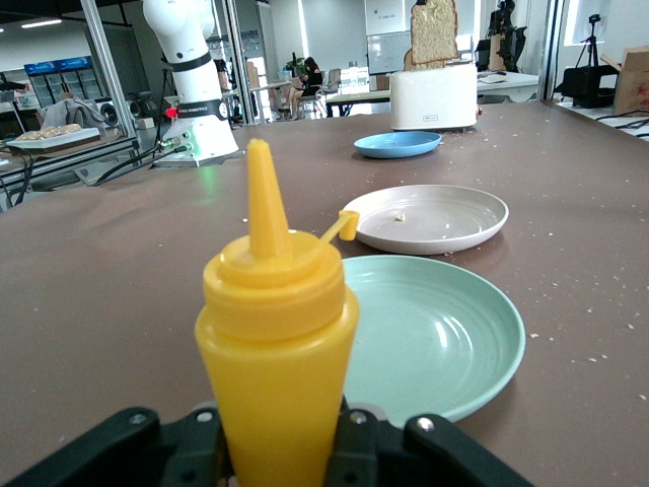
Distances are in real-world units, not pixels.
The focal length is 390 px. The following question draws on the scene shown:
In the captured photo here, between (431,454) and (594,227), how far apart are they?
45.3 centimetres

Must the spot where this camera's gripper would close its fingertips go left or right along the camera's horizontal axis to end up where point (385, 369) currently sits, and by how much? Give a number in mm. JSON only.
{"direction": "right", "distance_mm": 51}

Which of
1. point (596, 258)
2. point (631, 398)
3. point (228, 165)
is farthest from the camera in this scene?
point (228, 165)

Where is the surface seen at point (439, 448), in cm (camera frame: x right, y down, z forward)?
(2.9, 5.3, 10.1)

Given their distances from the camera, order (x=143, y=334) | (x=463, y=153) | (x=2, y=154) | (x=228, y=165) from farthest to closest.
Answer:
(x=2, y=154), (x=228, y=165), (x=463, y=153), (x=143, y=334)

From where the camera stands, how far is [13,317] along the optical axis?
398mm

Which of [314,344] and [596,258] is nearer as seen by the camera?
[314,344]

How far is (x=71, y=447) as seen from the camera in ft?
0.316

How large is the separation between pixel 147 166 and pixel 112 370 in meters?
0.879

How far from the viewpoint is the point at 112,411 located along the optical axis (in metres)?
0.266

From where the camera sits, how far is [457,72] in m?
0.985

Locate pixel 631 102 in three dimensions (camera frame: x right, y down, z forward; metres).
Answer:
(0.842, -0.395, 1.078)

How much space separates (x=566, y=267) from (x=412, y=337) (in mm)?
190

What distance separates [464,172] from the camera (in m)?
0.699

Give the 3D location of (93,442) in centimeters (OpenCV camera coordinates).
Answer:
(-5.9, 5.0, 9.8)

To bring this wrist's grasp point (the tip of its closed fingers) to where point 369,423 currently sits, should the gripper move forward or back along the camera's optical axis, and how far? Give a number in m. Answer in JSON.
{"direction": "back", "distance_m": 0.046}

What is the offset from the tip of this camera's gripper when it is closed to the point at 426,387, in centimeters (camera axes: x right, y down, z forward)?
(7.4, 3.1, 8.6)

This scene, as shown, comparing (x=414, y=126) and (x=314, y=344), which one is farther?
(x=414, y=126)

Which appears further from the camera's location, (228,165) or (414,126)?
(414,126)

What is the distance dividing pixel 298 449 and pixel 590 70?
1499mm

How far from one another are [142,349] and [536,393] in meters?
0.298

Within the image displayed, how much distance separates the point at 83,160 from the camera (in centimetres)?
162.6

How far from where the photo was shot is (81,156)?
1614 mm

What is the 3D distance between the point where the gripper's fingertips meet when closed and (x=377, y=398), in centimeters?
9.9

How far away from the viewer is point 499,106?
145.0cm

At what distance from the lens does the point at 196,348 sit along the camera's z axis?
0.322 m

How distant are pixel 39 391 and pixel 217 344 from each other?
292 mm
